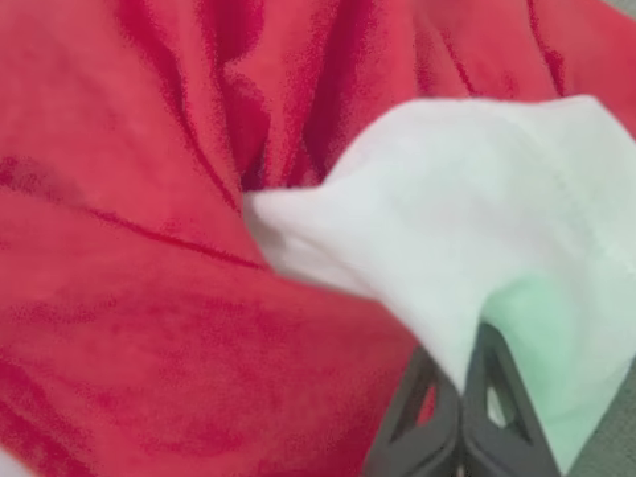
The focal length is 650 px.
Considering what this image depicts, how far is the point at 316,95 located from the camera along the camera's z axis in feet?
0.409

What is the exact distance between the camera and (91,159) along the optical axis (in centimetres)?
12.4

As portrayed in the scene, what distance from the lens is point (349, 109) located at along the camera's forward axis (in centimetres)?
12.3

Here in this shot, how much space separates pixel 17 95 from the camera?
0.428ft

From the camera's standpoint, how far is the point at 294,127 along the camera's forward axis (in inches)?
4.68
